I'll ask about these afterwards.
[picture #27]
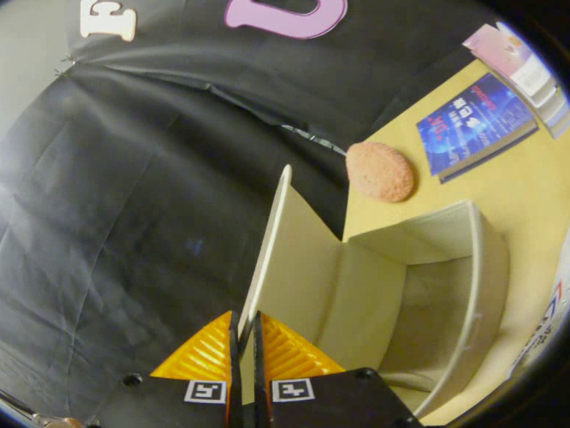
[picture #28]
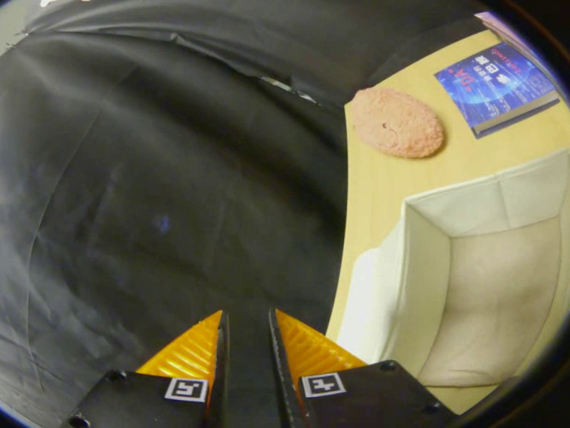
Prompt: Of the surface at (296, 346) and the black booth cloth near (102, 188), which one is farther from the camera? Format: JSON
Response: {"estimate": "black booth cloth near (102, 188)"}

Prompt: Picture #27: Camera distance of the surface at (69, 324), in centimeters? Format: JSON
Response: {"estimate_cm": 40.6}

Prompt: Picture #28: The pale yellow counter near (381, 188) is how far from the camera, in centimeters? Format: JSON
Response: {"estimate_cm": 43.0}

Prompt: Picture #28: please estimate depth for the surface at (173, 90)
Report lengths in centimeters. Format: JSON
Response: {"estimate_cm": 49.9}

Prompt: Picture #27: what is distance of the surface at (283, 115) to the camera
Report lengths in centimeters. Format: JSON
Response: {"estimate_cm": 80.3}

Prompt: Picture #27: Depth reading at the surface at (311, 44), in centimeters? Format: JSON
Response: {"estimate_cm": 53.2}

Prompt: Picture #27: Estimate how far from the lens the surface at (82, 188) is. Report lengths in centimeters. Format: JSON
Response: {"estimate_cm": 53.3}

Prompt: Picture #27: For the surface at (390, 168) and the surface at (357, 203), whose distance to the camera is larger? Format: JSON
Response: {"estimate": "surface at (357, 203)"}

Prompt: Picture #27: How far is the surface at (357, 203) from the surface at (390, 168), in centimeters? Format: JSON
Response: {"estimate_cm": 19.8}

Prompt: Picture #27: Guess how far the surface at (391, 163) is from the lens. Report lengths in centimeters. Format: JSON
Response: {"estimate_cm": 46.6}

